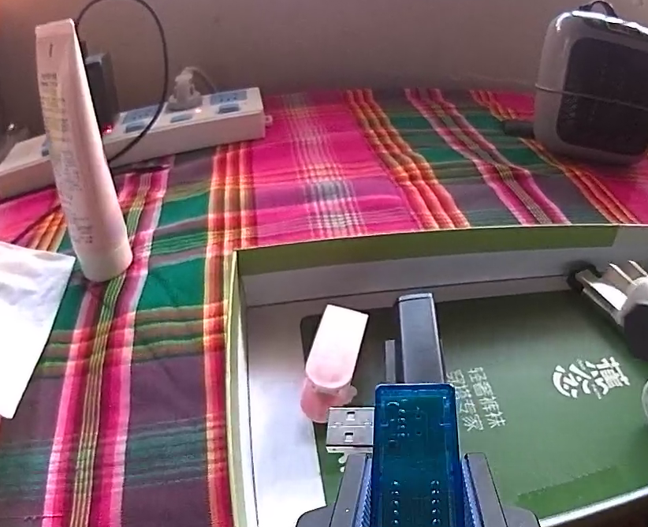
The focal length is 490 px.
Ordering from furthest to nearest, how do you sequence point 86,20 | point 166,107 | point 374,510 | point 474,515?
point 86,20 → point 166,107 → point 374,510 → point 474,515

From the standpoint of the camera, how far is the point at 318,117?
448 mm

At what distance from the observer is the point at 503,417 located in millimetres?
180

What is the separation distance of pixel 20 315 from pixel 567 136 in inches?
16.47

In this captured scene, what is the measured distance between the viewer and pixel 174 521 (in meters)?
0.154

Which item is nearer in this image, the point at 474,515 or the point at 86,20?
the point at 474,515

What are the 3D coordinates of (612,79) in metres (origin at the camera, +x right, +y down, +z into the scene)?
(0.229, -0.165, 0.334)

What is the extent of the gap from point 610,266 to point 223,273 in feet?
0.709

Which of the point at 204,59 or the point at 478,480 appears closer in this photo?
the point at 478,480

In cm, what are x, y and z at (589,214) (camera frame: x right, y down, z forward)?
(18.7, -4.1, 31.1)

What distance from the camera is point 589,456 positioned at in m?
0.161

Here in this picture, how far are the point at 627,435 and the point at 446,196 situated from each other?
201 mm

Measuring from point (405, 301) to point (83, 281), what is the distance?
192mm

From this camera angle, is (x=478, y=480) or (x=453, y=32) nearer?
(x=478, y=480)

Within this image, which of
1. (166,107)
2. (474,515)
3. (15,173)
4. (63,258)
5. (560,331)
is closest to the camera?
(474,515)

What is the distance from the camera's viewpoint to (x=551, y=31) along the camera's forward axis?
340 millimetres

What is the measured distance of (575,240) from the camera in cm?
23.5

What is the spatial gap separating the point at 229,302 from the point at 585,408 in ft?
0.515

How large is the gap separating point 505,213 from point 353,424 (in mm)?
228

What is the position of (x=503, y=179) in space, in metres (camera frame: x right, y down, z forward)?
(0.132, -0.067, 0.346)

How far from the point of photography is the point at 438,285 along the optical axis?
0.789ft

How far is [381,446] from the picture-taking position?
0.113m

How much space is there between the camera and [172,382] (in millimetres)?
205
